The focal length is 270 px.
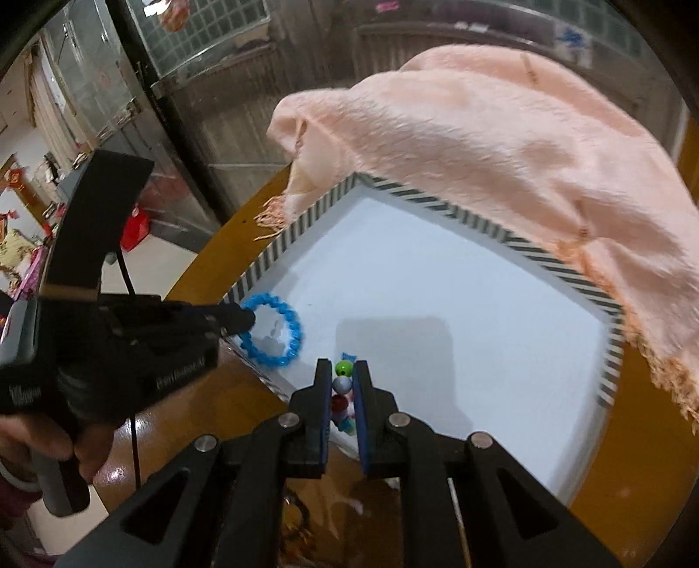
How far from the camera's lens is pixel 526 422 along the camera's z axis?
15.6cm

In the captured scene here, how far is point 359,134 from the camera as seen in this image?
0.279m

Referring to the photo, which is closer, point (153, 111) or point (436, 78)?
point (436, 78)

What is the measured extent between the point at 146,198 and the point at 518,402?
2528mm

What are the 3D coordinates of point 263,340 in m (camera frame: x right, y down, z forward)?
(-0.068, 0.038, 0.235)

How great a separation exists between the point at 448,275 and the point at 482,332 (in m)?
0.063

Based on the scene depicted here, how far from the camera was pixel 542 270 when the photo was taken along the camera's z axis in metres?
0.203

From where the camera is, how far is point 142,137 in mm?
809

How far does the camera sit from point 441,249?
9.77 inches

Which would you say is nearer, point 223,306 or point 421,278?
point 223,306

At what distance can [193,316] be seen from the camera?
15.3 centimetres

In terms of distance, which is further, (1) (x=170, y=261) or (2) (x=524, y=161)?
(1) (x=170, y=261)

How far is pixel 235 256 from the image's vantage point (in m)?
0.312

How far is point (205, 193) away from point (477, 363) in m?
1.407

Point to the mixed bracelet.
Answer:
(342,384)

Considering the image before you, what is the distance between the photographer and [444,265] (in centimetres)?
23.9

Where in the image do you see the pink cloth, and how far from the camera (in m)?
(501, 143), 0.192 m

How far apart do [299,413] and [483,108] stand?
13.05 inches

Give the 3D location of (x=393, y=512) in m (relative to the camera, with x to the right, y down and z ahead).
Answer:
(0.041, 0.157, 0.147)
